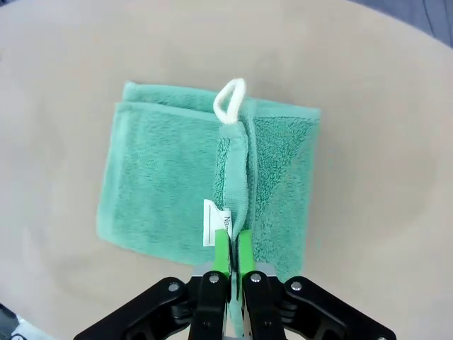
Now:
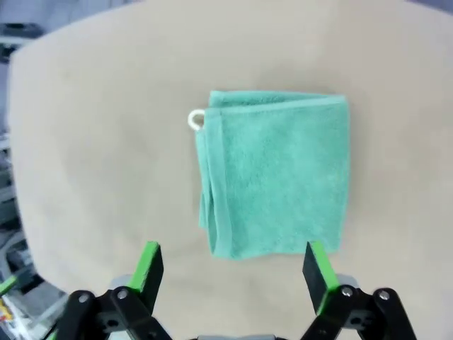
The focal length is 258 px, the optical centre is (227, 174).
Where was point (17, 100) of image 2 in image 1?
out of view
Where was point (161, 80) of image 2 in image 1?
[80, 67]
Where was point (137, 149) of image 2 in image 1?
[49, 141]
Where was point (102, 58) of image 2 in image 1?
[32, 39]
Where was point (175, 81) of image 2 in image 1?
[94, 70]
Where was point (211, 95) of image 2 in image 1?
[126, 87]
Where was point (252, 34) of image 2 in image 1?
[183, 24]
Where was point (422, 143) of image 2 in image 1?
[366, 165]
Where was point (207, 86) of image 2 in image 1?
[125, 77]
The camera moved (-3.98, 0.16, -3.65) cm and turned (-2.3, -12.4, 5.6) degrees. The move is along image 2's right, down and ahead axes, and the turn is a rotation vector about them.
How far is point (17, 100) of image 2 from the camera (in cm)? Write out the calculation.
Match in image 1: out of view, so can't triangulate
Depth ≈ 41.6 cm
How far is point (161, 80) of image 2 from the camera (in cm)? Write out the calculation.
Match in image 1: (80, 67)
Lens distortion: too large to triangulate
Depth ≈ 31.5 cm
